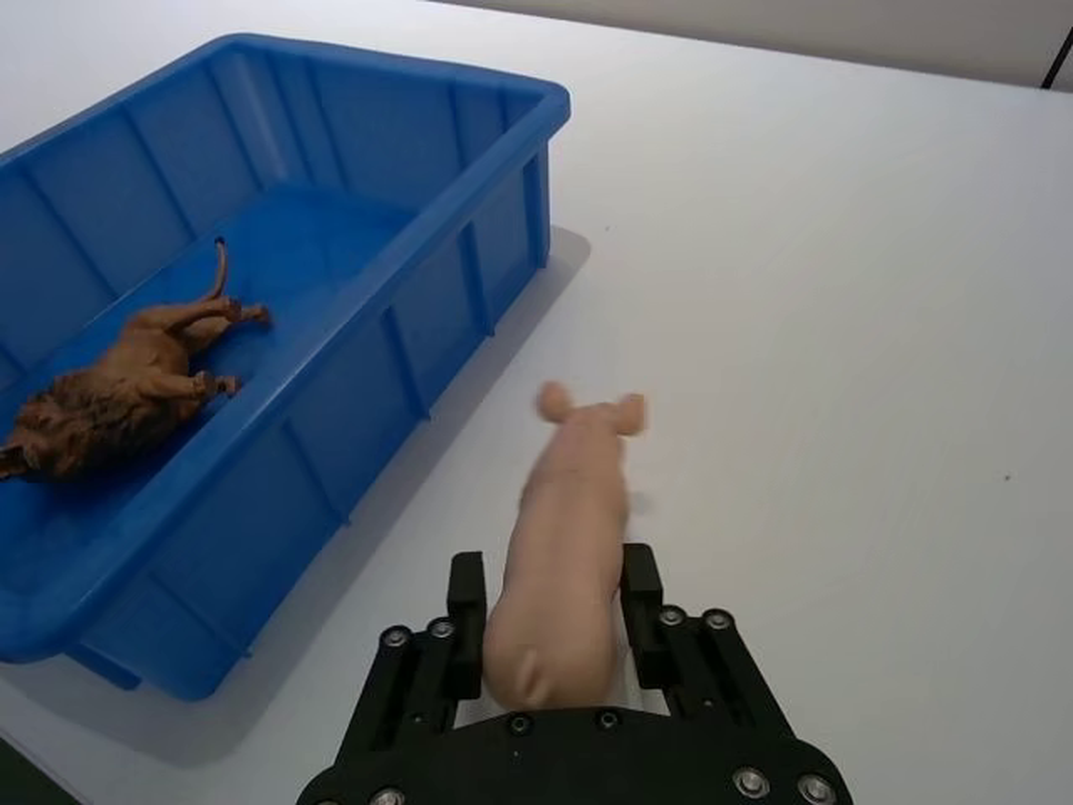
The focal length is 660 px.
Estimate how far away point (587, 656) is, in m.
0.143
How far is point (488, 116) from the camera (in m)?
0.267
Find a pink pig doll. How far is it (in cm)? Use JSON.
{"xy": [570, 537], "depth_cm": 16.2}
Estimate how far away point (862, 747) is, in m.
0.166
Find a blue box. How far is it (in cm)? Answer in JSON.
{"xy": [404, 76], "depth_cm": 27.2}
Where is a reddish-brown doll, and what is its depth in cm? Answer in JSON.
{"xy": [118, 394], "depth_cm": 21.0}
